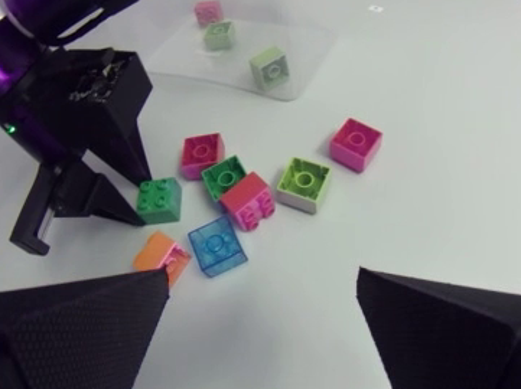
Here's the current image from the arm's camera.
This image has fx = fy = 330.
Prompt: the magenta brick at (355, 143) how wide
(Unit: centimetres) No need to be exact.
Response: 4 cm

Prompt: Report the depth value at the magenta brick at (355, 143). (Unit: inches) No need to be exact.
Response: 10 in

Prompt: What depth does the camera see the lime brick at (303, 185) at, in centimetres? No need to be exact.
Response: 25 cm

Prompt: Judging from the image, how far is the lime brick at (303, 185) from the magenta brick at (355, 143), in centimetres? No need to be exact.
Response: 6 cm

